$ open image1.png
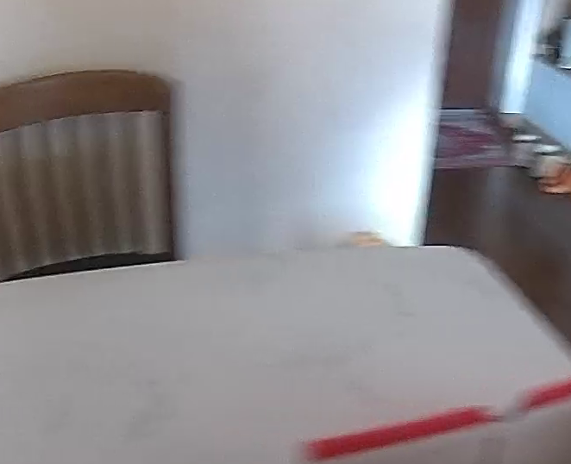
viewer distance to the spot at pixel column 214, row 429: 42.4 centimeters.
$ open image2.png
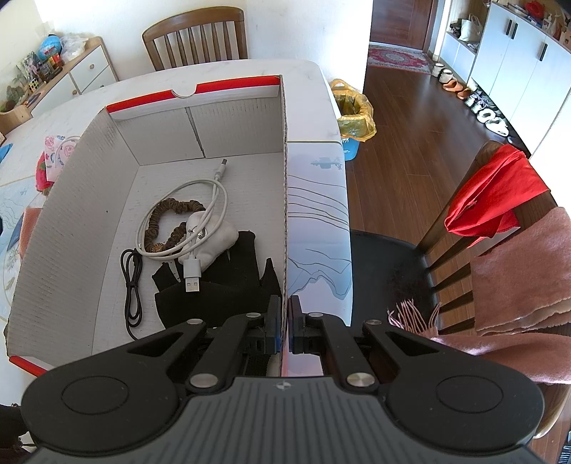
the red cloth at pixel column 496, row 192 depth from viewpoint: 29.5 centimeters.
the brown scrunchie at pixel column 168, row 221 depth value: 26.9 centimeters.
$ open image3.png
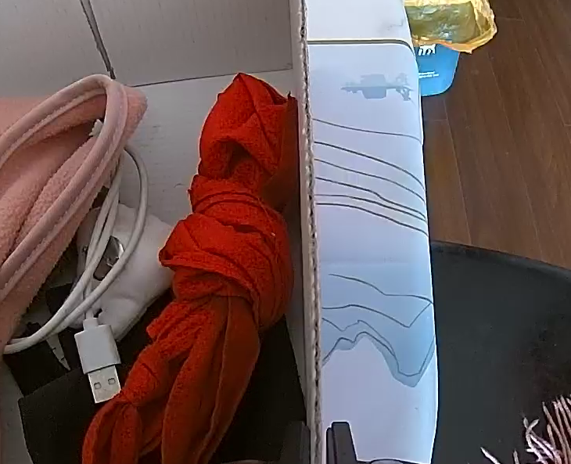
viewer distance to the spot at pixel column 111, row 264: 22.0 centimeters.
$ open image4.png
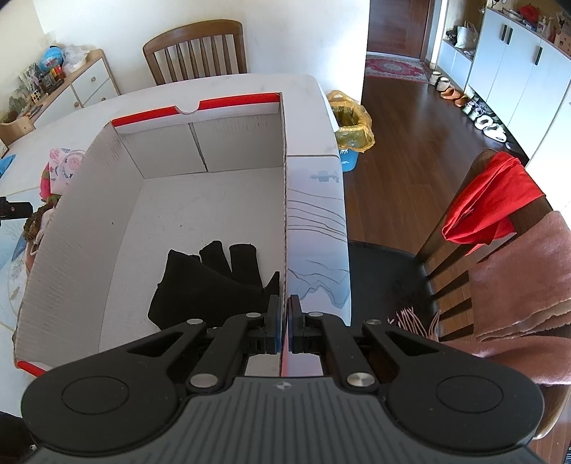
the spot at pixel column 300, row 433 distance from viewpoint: 3.9 centimeters.
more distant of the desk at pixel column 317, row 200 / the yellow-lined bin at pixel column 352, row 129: The yellow-lined bin.
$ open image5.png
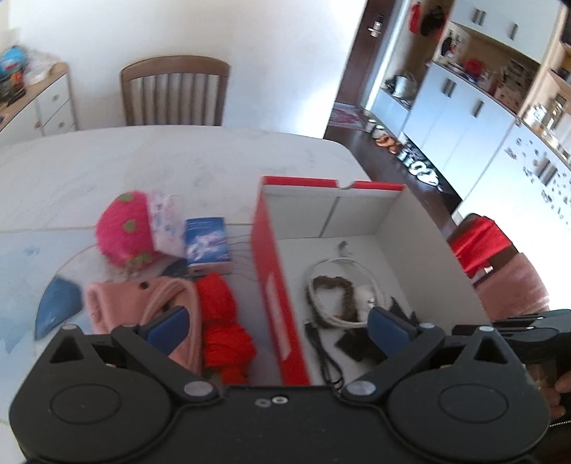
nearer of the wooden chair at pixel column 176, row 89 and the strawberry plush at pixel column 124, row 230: The strawberry plush.
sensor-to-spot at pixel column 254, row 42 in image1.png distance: 117.1 centimeters.
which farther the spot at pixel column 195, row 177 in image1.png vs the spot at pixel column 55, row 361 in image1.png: The spot at pixel column 195, row 177 in image1.png.
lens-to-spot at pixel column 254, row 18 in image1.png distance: 114.6 centimeters.
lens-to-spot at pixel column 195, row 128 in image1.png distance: 122.4 centimeters.
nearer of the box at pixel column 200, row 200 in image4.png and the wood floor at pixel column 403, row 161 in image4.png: The box.
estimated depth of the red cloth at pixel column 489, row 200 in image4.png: 31.2 centimeters.
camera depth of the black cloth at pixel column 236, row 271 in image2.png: 22.2 centimeters.
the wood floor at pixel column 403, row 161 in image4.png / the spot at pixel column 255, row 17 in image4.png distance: 105.1 centimeters.
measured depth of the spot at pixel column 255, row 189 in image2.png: 28.0 centimeters.
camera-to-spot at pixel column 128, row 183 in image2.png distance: 29.3 centimeters.
